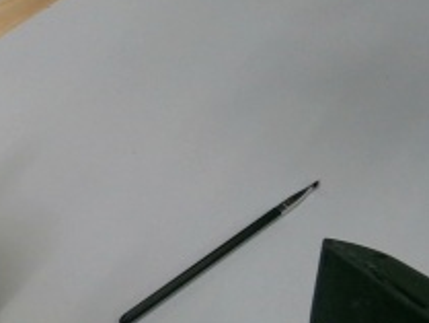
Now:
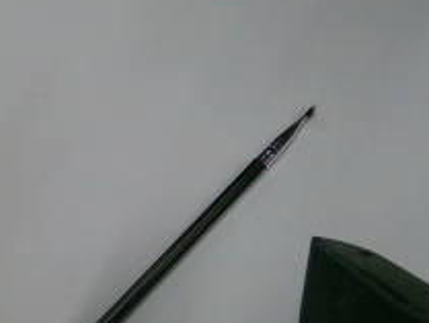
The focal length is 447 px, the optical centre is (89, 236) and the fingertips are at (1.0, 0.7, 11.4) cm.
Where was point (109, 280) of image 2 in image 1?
[167, 269]
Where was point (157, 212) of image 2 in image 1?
[202, 232]
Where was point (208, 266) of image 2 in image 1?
[235, 270]
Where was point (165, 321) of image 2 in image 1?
[201, 302]
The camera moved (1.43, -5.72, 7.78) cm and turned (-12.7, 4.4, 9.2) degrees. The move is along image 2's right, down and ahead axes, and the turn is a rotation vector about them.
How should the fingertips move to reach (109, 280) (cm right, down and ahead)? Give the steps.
Match in image 1: (167, 269)
Lens distortion: small
With the camera's turn undone = (167, 269) rotated by (12.7, -4.4, -9.2) degrees = (129, 160)
Disparity in y = 160 - 280 = -120 px
Pixels from centre = 160 - 236 = -76 px
Depth = (focal length * move down - pixels from centre * move ahead) / disparity = (447 * (-5.72) - (-76) * 7.78) / (-120) = (-2556.84 - (-591.28)) / (-120) = -1965.56 / (-120) = 16.4 cm
Right of the camera = (x - centre x) * depth / focal length = (109 - 89) * 16.4 / 447 = 0.7 cm
Down from the camera = (y - centre y) * depth / focal length = (280 - 236) * 16.4 / 447 = 1.6 cm
From the fingertips = (right, down, depth) - fingertips = (0.7, 1.6, 16.4) - (1.0, 0.7, 11.4) = (-0.3, 0.9, 5.0) cm
If I closed now, would that point be between the fingertips? no
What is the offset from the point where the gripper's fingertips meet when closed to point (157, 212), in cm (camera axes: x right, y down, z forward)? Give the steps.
Match in image 1: (202, 232)
Lens distortion: small
With the camera's turn undone = (202, 232) rotated by (12.7, -4.4, -9.2) degrees = (159, 117)
Disparity in y = 117 - 212 = -95 px
Pixels from centre = 117 - 236 = -119 px
Depth = (focal length * move down - pixels from centre * move ahead) / disparity = (447 * (-5.72) - (-119) * 7.78) / (-95) = (-2556.84 - (-925.82)) / (-95) = -1631.02 / (-95) = 17.2 cm
Right of the camera = (x - centre x) * depth / focal length = (157 - 89) * 17.2 / 447 = 2.6 cm
Down from the camera = (y - centre y) * depth / focal length = (212 - 236) * 17.2 / 447 = -0.9 cm
From the fingertips = (right, down, depth) - fingertips = (2.6, -0.9, 17.2) - (1.0, 0.7, 11.4) = (1.6, -1.6, 5.8) cm
If I closed now, would that point be between the fingertips? no
